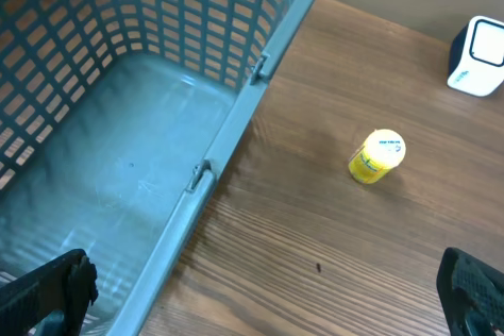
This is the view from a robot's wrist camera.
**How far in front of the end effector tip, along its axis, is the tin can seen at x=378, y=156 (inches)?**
Around 14.0in forward.

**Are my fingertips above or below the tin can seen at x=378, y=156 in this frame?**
The fingertips appear below the tin can seen at x=378, y=156 in the frame.

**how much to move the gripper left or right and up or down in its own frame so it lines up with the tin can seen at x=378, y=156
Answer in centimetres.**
It's 15.5cm to the right and 15.4cm down.

